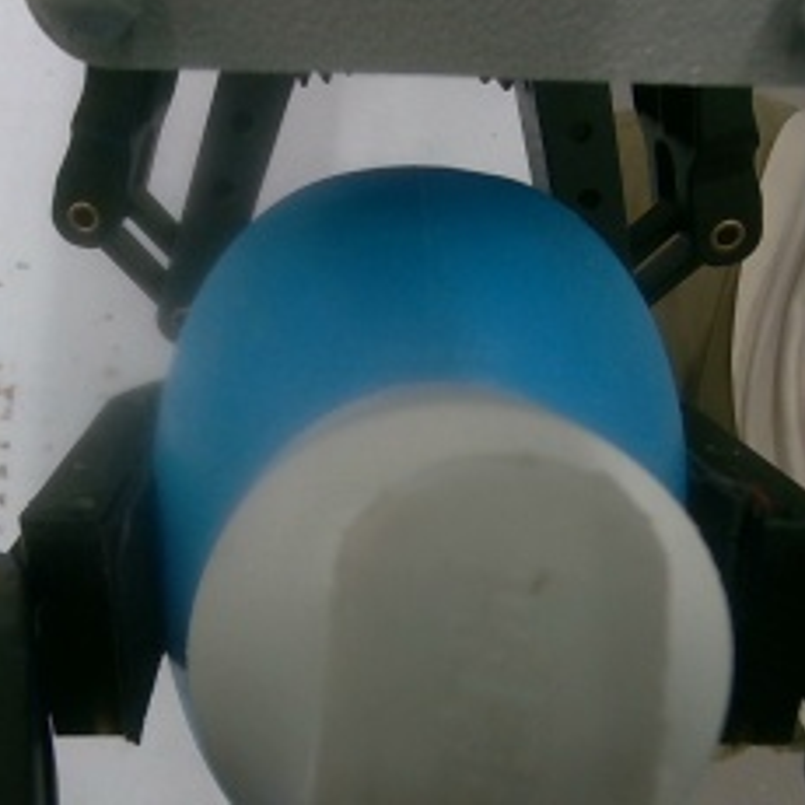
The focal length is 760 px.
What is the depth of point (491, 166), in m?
0.32
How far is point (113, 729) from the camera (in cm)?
7.5
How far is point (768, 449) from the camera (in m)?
0.41
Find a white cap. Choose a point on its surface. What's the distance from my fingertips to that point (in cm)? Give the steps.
Where the fingertips would meet: pixel (384, 436), depth ≈ 11.4 cm
White cap: pixel (460, 624), depth ≈ 5.8 cm
Forward = object depth − fingertip depth = 5.8 − 11.4 = -5.6 cm
Right of the fingertips ≈ 0.1 cm
Down from the fingertips ≈ 1.1 cm
Distance = √(forward² + right² + down²) = √((-5.6)² + 0.1² + 1.1²) = 5.7 cm
